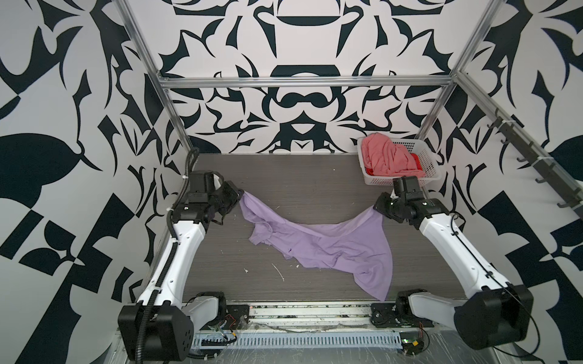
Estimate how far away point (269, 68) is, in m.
0.931
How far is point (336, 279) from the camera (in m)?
0.838
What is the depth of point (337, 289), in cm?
81.0
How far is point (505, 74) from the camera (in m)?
0.729
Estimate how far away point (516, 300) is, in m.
0.393
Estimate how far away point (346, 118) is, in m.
1.112
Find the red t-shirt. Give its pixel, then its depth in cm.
(368, 171), 112.8 cm
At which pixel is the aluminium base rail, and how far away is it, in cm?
(312, 316), 76.4 cm
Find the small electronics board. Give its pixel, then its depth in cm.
(411, 341), 72.0 cm
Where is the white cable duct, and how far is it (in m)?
(314, 339), 0.715 m
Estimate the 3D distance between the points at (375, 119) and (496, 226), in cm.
64.3
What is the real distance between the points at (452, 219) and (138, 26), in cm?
115.0
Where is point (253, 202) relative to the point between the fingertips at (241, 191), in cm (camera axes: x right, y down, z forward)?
3.7, 4.2, 3.4
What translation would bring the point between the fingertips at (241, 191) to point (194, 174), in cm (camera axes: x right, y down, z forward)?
-7.1, -5.6, -22.0
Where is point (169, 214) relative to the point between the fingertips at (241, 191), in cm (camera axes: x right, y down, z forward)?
-11.5, 3.9, -25.4
